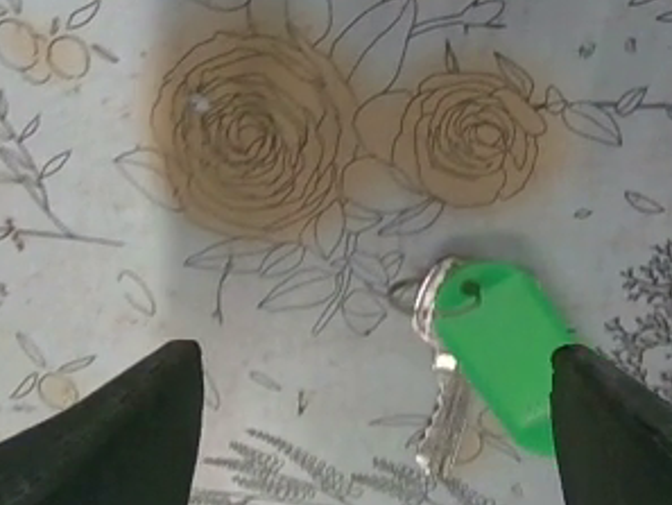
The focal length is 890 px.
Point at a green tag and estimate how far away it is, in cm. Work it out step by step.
Position in the image: (503, 331)
Opposite edges: (473, 384), (562, 317)
Apparent span = √((562 − 473)² + (384 − 317)²) = 111 px
Physical span ≈ 2.2 cm
Depth = focal length × physical span / apparent span = 890 × 2.2 / 111 = 17.6 cm
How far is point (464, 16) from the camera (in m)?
0.155
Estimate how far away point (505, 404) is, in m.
0.181
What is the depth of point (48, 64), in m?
0.167
